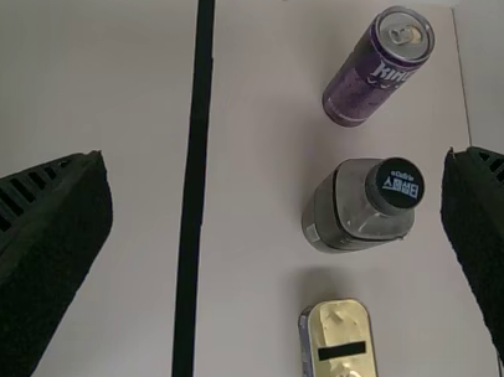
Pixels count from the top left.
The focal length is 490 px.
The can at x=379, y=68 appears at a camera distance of 419 mm.
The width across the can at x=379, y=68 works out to 54 mm.
